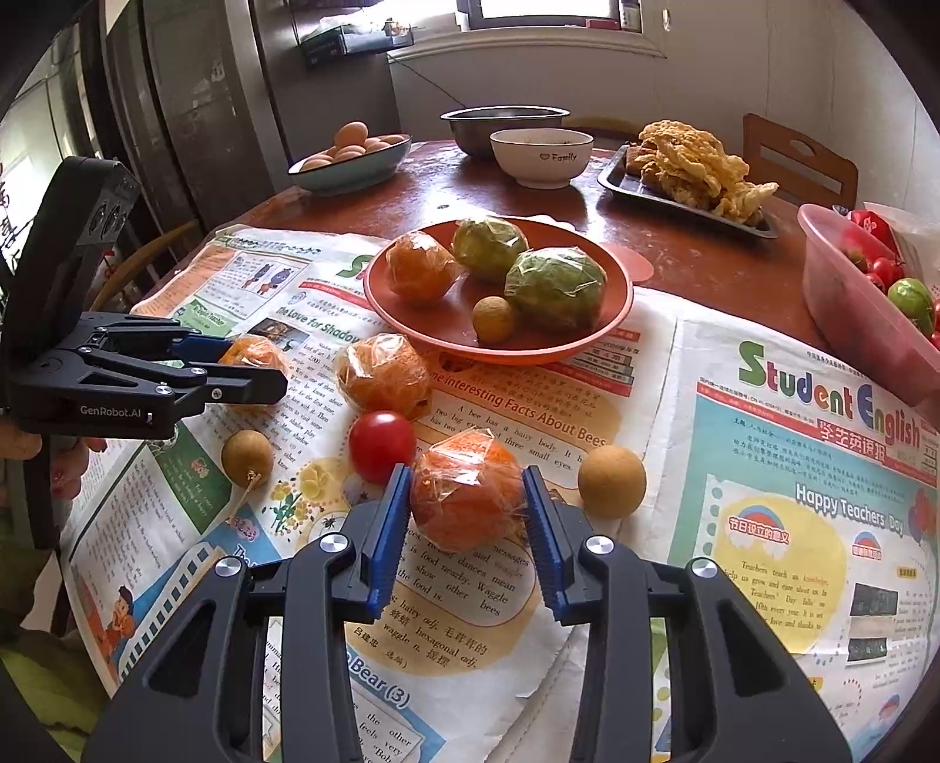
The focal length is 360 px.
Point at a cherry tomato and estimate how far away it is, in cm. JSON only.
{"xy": [383, 441], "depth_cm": 13.2}
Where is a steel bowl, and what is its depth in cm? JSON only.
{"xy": [471, 125], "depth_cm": 38.0}
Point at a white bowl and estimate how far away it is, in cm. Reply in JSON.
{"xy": [543, 157], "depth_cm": 29.4}
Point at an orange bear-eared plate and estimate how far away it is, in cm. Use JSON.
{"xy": [442, 324], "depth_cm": 19.6}
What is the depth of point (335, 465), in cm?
15.2
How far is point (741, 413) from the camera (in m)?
0.141
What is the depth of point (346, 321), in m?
0.217
